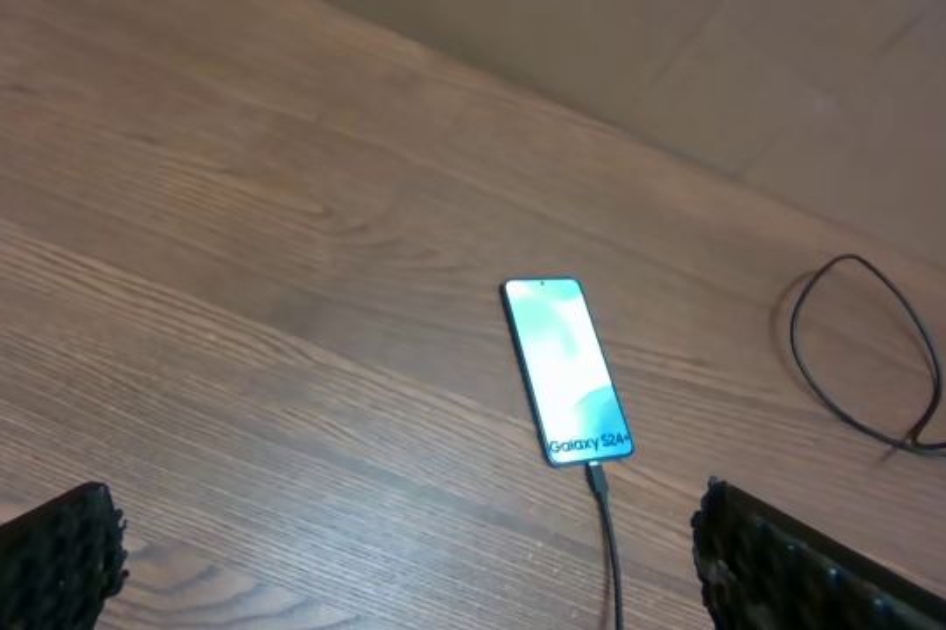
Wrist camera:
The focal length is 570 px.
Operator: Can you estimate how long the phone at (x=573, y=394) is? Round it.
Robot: Around 6 in, longest side.
